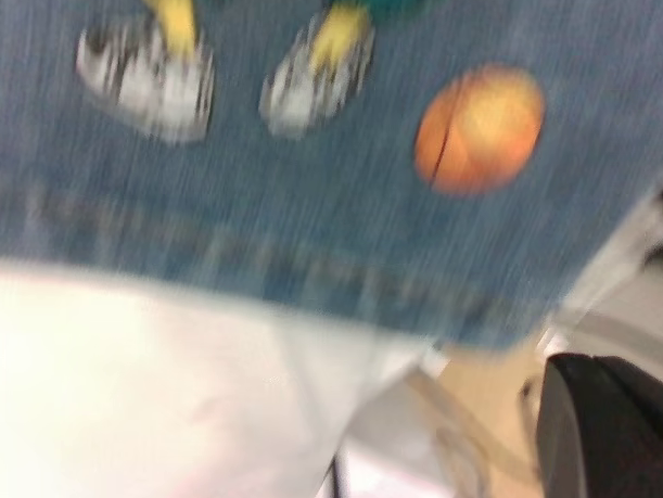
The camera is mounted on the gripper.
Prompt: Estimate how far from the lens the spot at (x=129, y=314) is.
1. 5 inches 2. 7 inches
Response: 2.

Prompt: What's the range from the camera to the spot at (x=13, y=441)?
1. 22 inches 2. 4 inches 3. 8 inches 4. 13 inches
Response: 3.

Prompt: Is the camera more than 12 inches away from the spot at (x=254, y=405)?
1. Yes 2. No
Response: 2.

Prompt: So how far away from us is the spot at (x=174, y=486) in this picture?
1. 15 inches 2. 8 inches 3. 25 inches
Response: 2.

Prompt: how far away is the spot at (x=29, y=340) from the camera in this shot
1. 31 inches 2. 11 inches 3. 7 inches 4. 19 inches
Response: 3.

